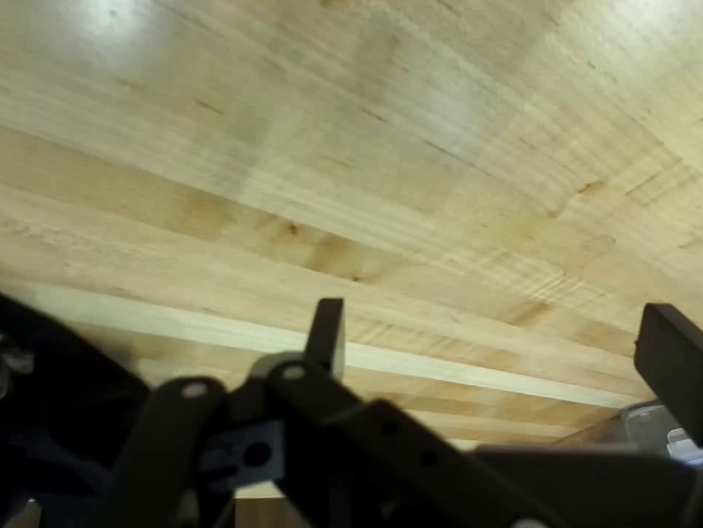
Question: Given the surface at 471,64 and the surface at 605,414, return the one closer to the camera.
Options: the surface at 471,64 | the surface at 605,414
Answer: the surface at 471,64

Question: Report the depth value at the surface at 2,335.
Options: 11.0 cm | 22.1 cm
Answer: 22.1 cm

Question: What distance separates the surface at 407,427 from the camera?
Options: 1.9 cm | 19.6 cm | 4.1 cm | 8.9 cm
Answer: 8.9 cm

